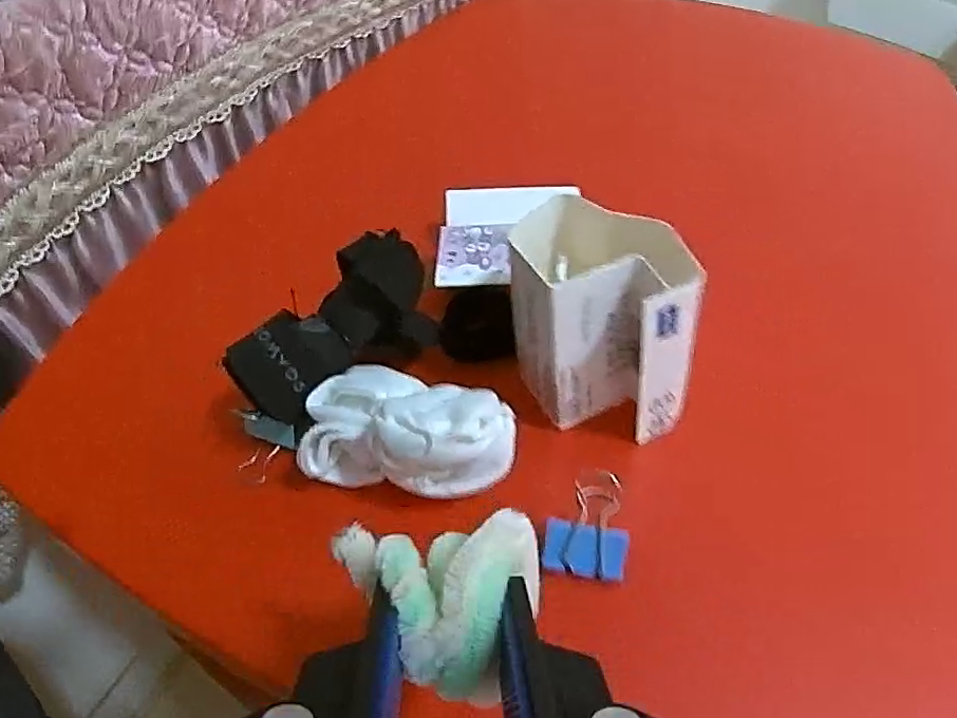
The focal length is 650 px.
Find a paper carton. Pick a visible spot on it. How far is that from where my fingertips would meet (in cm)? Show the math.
Where the fingertips would meet: at (448, 621), depth ~ 12.9 cm
Paper carton: at (604, 287), depth ~ 19.1 cm
Forward = object depth - fingertip depth = 19.1 - 12.9 = 6.2 cm
Right of the fingertips ~ 4.8 cm
Down from the fingertips ~ -8.3 cm
Distance = sqrt(forward**2 + right**2 + down**2) = sqrt(6.2**2 + 4.8**2 + (-8.3)**2) = 11.4 cm
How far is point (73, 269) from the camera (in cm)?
37.4
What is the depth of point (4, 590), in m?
0.400
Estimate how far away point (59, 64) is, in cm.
29.3
